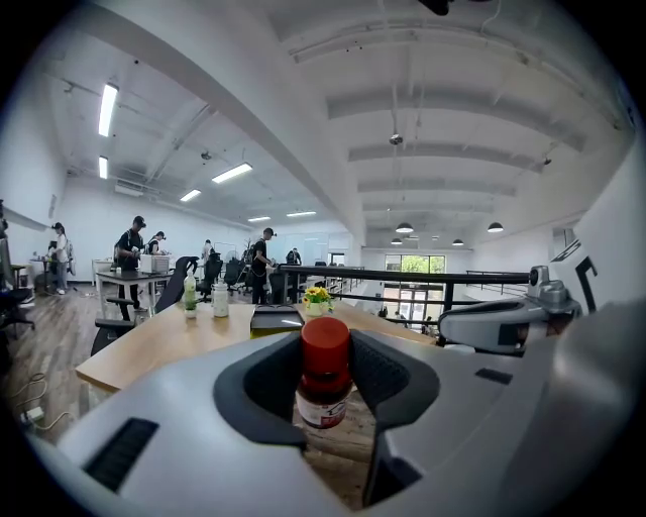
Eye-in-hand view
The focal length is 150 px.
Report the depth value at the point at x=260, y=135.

1.09m.

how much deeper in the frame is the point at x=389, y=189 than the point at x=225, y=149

Roughly 1.58m farther from the camera.

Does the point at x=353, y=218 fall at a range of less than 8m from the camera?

Yes.

